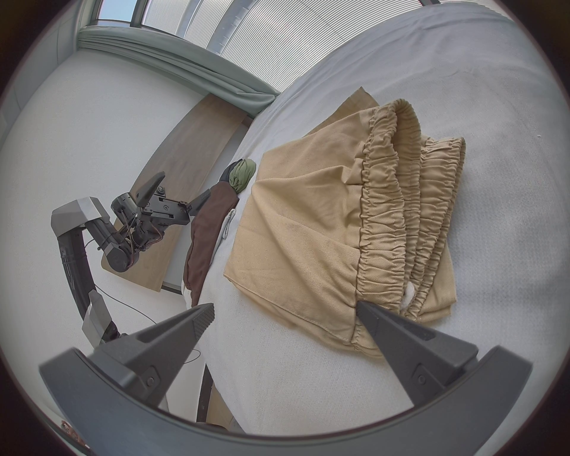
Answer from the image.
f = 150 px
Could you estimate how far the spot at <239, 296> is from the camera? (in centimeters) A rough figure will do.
22
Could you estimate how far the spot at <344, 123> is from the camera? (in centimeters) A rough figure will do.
13
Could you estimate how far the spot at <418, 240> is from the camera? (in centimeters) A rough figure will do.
8
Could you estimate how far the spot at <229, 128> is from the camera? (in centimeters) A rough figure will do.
106
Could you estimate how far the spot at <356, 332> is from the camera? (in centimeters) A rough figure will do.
9
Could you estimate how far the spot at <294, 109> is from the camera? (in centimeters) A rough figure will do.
41
